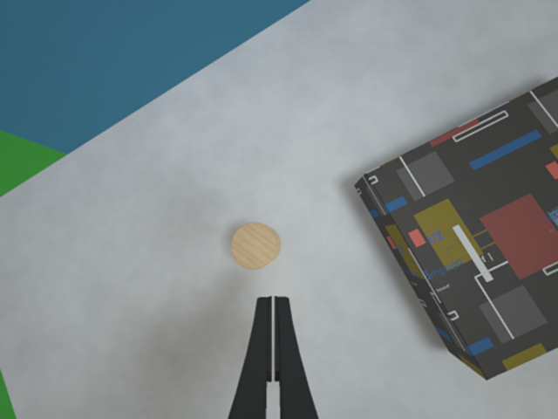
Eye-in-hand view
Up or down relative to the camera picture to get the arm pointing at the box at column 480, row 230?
Up.
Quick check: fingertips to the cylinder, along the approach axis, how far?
60 millimetres.
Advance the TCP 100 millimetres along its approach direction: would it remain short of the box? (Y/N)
N.
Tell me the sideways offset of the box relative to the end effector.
154 millimetres right.
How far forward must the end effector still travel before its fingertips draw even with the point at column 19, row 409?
30 millimetres.
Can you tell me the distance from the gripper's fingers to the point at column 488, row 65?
306 millimetres.
